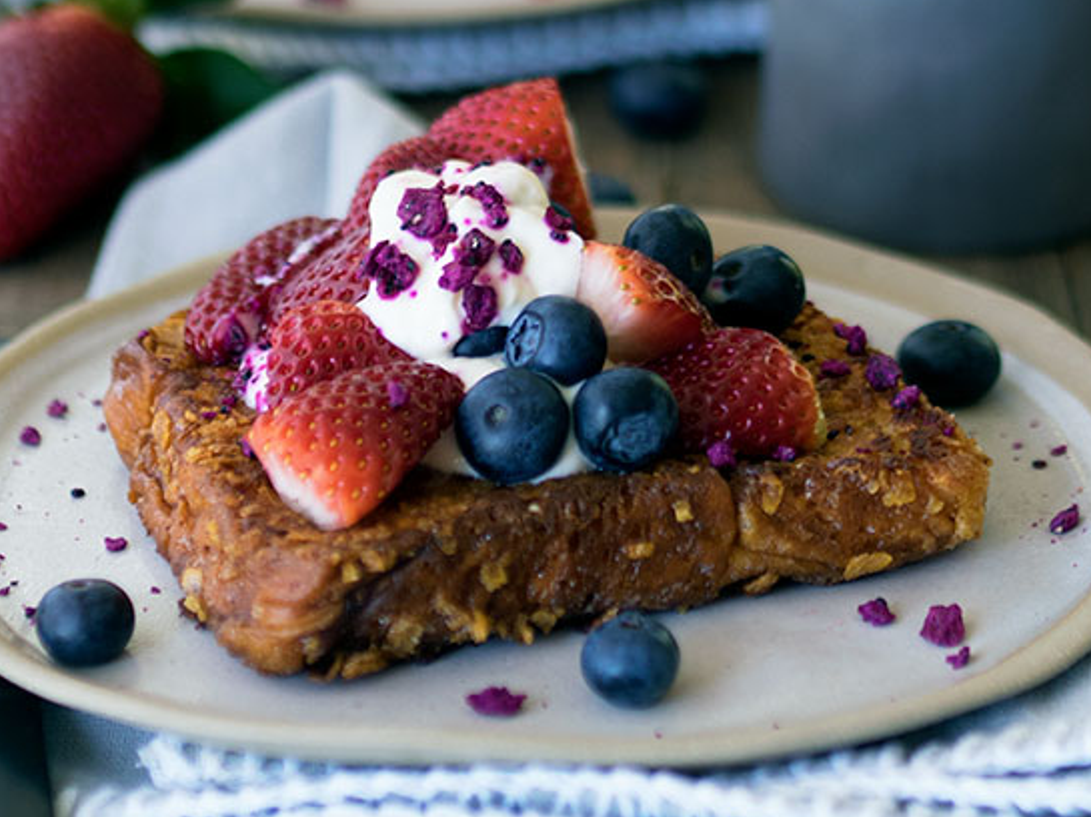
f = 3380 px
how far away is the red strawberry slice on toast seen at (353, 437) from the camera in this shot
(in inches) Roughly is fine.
19
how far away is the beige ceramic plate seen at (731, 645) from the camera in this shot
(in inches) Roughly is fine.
19
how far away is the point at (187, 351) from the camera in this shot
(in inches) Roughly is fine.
21
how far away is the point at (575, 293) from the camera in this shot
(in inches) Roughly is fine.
20
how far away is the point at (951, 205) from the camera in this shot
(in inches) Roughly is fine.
24
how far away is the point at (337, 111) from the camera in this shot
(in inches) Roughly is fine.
24
